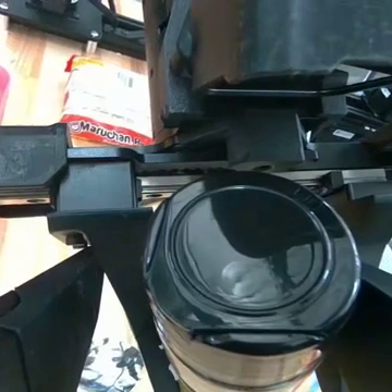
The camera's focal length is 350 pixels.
Depth-wise, of the jar located at x=250, y=271 and point x=173, y=67, the nearer is the jar located at x=250, y=271.
For point x=229, y=150 versus point x=331, y=30, closer to the camera is point x=331, y=30.
The estimated depth of point x=216, y=242 from the camera is 7.7 centimetres.
From where the picture was taken, point x=346, y=32 is about 6.8 centimetres away.
Of point x=120, y=233 and point x=109, y=291, the lower depth value goes to point x=120, y=233.
The distance of point x=216, y=242 from the jar located at x=250, y=271 is about 1.0 centimetres.
